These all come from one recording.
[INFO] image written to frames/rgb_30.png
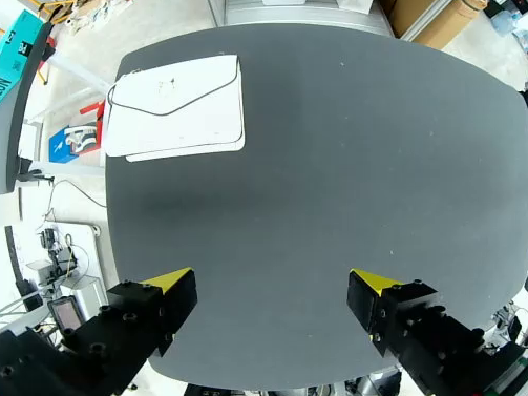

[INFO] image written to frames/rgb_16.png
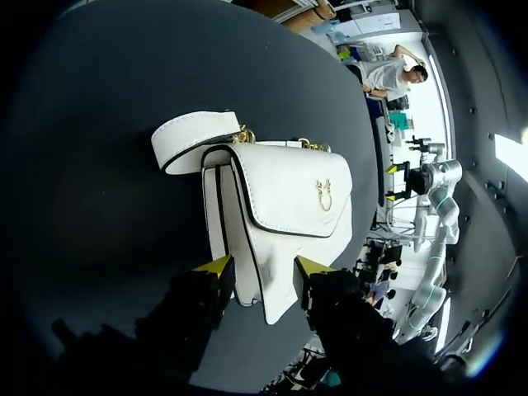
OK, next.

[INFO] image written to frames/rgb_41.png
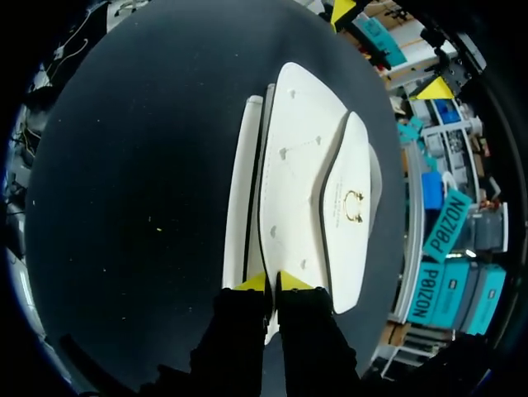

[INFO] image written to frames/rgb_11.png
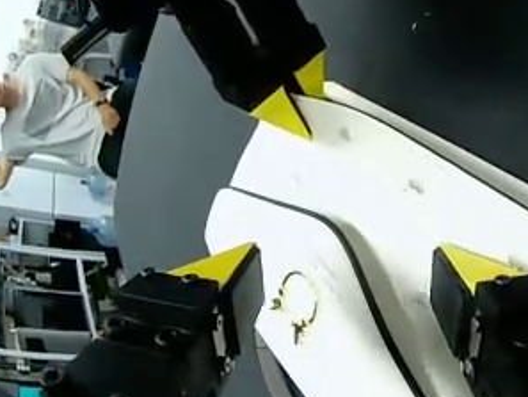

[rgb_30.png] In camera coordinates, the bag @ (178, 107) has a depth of 25 cm.
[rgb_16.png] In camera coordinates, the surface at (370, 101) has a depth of 350 cm.
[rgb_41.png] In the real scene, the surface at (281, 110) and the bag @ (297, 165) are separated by 4 cm, point to point.
